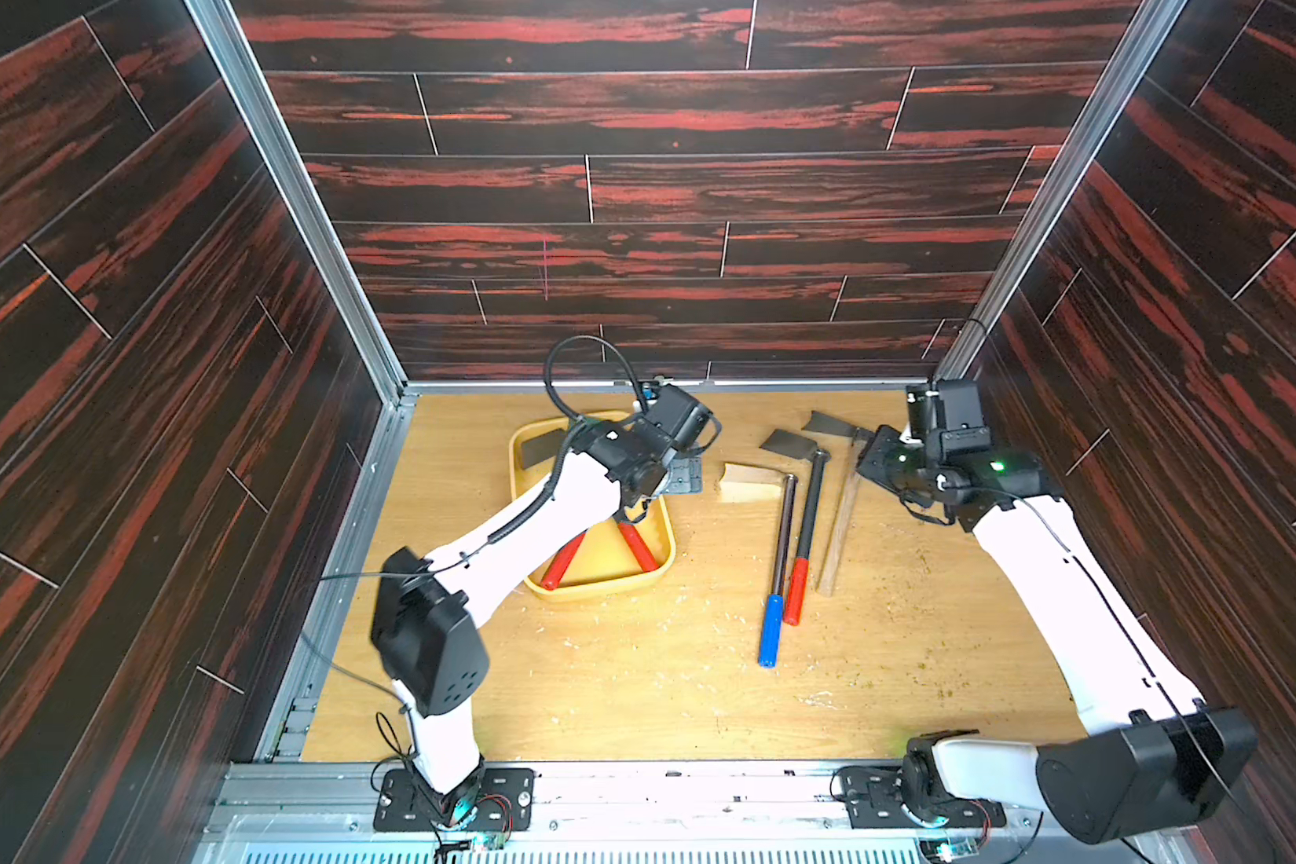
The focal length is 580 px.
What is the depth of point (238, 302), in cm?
79.6
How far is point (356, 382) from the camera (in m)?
1.117
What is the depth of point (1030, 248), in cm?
98.0
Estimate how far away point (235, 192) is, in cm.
79.7
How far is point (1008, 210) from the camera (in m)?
0.954
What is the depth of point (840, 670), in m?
0.863
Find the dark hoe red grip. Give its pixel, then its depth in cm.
(794, 443), 110.2 cm
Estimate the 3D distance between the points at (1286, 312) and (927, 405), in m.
0.381
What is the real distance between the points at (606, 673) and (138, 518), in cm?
61.1
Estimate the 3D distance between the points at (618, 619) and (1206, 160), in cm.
95.8
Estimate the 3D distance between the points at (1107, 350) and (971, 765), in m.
0.609
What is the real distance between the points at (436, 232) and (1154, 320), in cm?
105.7
